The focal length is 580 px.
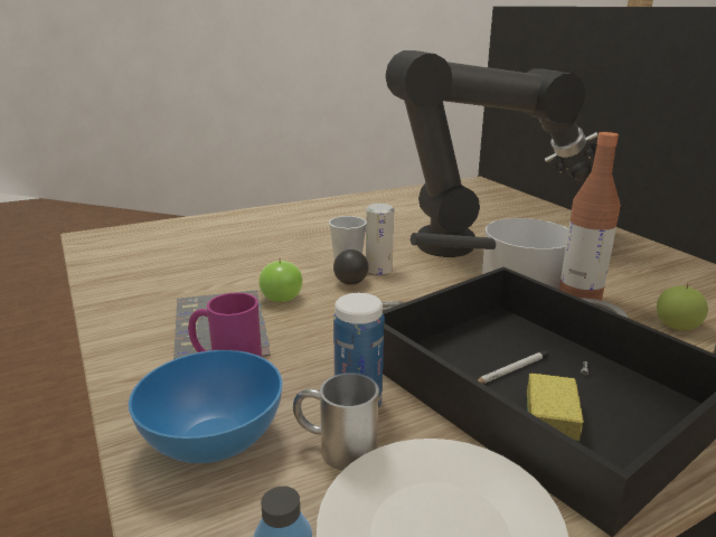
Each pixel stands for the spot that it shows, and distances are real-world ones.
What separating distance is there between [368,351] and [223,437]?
192 millimetres

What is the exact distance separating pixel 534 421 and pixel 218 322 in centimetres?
40.5

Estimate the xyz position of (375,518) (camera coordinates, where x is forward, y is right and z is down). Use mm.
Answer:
(584, 18, 252)

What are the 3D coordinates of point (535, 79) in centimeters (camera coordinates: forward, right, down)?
(112.0, 34.7, -36.9)

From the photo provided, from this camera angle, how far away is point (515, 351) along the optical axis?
0.873m

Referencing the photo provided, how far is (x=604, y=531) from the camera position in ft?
1.866

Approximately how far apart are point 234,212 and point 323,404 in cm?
94.8

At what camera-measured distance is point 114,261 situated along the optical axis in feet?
3.925

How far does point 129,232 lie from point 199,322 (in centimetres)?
52.9

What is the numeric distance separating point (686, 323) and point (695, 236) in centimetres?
40.8

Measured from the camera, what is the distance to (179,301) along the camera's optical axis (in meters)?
0.998

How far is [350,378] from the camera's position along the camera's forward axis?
0.675m

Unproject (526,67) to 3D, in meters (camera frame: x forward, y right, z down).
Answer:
(1.577, 0.464, -0.554)

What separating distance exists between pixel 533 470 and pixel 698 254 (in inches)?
33.31

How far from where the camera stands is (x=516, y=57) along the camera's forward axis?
1605 millimetres

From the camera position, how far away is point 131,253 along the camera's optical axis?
4.051ft

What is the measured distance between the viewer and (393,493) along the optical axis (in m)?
0.614

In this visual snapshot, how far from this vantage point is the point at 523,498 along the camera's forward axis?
1.946ft
